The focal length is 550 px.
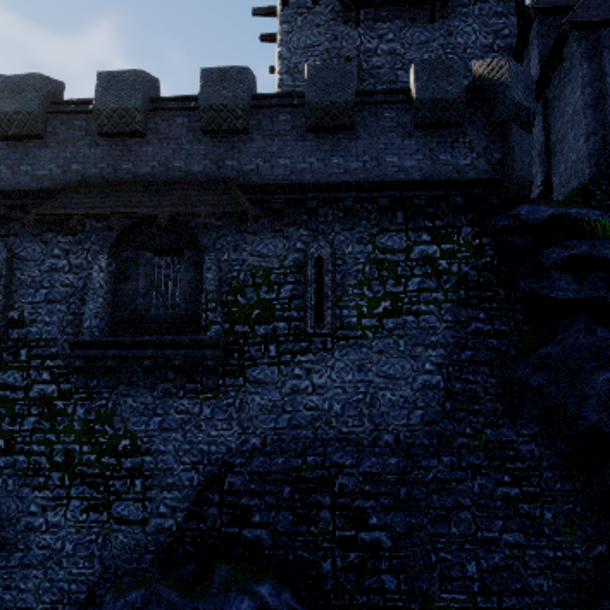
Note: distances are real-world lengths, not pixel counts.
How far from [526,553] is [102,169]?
15251mm

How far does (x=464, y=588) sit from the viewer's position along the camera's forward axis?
12438 millimetres

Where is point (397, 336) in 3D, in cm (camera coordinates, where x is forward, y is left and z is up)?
(1473, -253, -90)

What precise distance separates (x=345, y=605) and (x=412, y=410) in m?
4.98

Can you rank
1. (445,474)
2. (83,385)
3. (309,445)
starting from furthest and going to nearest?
1. (83,385)
2. (309,445)
3. (445,474)

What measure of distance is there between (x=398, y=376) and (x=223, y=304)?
17.2 ft

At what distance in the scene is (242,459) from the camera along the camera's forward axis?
14403 millimetres

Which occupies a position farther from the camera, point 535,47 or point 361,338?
point 535,47

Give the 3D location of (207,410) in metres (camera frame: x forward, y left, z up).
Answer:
(14.95, 2.57, -2.91)

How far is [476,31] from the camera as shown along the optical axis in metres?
22.7

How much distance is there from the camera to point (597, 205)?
14.0 meters

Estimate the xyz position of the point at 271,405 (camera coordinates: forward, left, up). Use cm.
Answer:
(1476, 86, -275)

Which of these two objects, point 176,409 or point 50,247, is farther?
point 50,247

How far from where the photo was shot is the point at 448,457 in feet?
44.6

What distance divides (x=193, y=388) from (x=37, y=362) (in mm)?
4529

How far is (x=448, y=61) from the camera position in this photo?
50.4ft

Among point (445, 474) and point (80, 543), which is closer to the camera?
point (445, 474)

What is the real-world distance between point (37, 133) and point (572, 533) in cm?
1788

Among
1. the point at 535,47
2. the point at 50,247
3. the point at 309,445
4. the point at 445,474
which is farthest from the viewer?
the point at 535,47

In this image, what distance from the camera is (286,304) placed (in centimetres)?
1534

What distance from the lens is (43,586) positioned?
1446 centimetres

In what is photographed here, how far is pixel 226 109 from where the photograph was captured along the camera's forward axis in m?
15.9

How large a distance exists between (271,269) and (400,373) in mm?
4600
